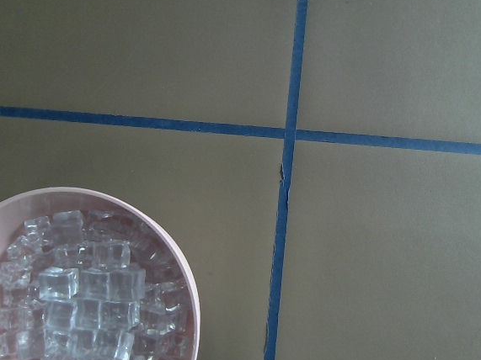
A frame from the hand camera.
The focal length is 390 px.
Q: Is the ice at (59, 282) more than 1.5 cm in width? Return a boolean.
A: True
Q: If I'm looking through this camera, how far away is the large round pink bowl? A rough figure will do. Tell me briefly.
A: It's 30 cm away.
